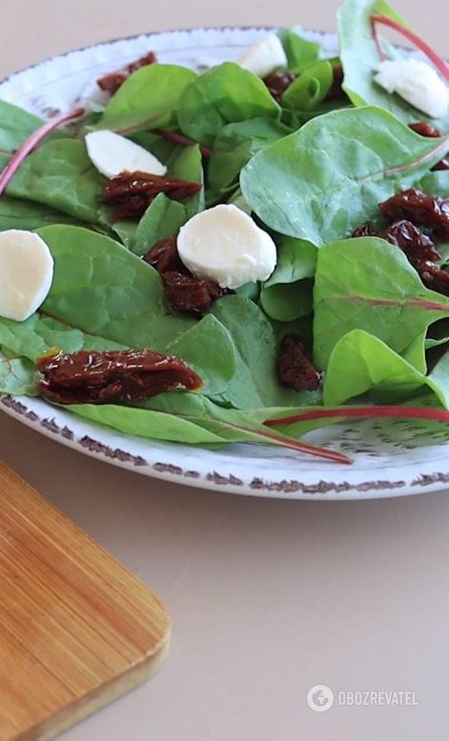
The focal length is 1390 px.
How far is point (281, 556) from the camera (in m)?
0.357
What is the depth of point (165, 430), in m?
0.349
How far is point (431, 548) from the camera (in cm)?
36.4
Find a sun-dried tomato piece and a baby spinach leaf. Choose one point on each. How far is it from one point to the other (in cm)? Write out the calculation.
Sun-dried tomato piece: at (112, 376), depth ≈ 36.1 cm
Baby spinach leaf: at (190, 422), depth ≈ 35.4 cm
Offset in the image plane ≈ 2.4 cm
Depth offset = 36.1 - 35.4 = 0.7 cm
Total distance = √(offset in the image plane² + depth offset²) = √(2.4² + 0.7²) = 2.5 cm
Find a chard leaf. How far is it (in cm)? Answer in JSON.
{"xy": [253, 357], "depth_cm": 38.2}
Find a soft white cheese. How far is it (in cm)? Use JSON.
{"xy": [226, 247], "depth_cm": 38.8}
